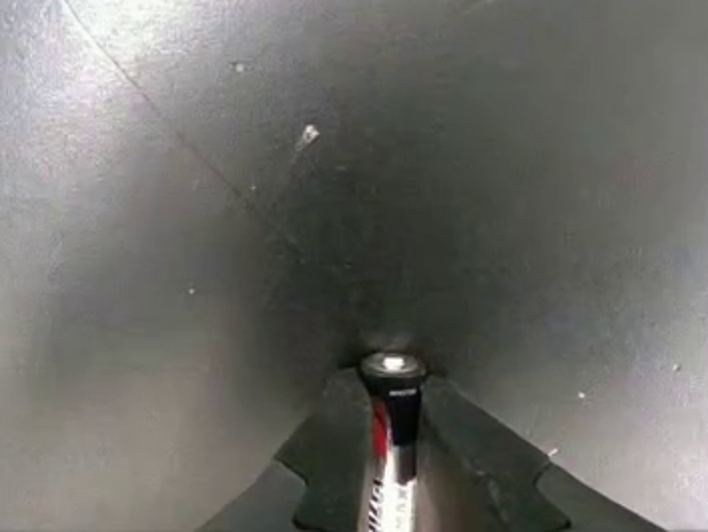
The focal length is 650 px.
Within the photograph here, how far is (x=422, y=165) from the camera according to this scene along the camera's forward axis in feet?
0.307

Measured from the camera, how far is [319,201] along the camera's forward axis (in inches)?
3.77

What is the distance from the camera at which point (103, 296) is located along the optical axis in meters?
0.100

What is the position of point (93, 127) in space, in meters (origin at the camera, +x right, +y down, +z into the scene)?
(-0.038, -0.020, 0.094)

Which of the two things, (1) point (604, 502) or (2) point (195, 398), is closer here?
(1) point (604, 502)

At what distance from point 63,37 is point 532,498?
0.085 m

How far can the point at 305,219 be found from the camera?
0.097 meters

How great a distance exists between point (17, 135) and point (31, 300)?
0.084 ft

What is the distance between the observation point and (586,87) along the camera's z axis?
3.50 inches

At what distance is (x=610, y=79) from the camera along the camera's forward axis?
8.8 centimetres

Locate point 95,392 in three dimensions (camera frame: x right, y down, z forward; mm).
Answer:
(-43, 21, 104)

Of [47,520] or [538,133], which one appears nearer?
[538,133]

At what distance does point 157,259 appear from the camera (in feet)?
0.322

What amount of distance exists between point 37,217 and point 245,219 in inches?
1.28

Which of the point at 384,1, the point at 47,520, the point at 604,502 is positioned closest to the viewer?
the point at 604,502

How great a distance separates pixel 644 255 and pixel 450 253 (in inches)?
1.08

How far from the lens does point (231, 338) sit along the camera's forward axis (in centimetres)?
10.1
